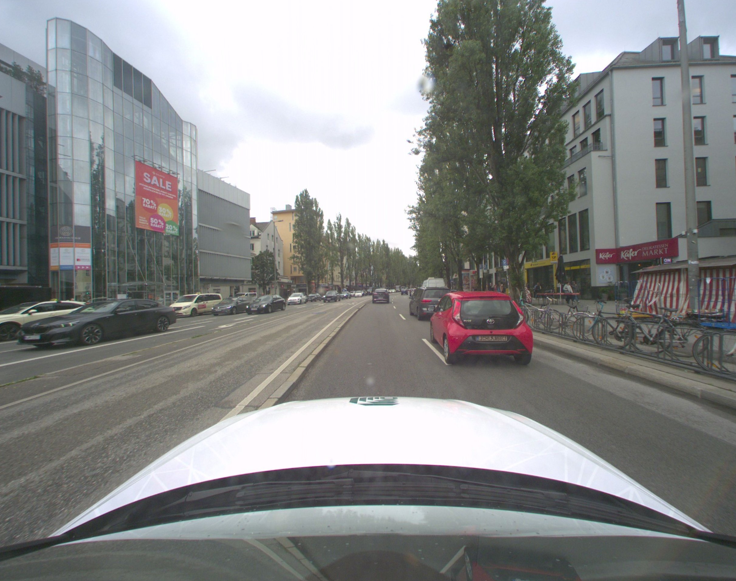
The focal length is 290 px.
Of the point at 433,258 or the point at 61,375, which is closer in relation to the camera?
the point at 61,375

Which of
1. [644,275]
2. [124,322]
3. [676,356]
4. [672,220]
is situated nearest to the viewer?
[676,356]

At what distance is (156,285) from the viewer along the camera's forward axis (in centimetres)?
2988

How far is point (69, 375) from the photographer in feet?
17.7

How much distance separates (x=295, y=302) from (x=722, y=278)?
36.1m

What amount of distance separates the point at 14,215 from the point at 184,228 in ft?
42.6

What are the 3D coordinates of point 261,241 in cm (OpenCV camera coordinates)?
(-2492, -1122, 6861)

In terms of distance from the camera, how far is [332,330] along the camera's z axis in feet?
33.1

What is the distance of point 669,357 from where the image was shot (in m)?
5.55

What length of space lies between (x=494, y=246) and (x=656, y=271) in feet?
38.3

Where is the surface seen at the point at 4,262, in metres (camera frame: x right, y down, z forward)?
(-30.69, -2.32, 24.93)

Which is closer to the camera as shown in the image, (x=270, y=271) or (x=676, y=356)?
(x=676, y=356)

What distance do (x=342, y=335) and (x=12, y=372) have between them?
7.47m

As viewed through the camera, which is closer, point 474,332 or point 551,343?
point 474,332

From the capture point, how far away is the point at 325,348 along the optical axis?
7494mm

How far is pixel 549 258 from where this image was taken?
31300 mm

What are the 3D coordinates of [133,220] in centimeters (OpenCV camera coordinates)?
(-2347, -690, 2942)

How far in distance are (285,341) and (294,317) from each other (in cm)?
792

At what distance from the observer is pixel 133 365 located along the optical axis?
5.87m

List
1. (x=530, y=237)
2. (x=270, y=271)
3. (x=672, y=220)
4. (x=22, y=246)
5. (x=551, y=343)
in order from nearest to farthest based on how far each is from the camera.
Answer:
1. (x=551, y=343)
2. (x=530, y=237)
3. (x=672, y=220)
4. (x=22, y=246)
5. (x=270, y=271)

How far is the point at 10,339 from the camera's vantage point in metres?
12.6

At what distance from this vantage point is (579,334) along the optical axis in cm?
861

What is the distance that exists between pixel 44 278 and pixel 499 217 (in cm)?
3961
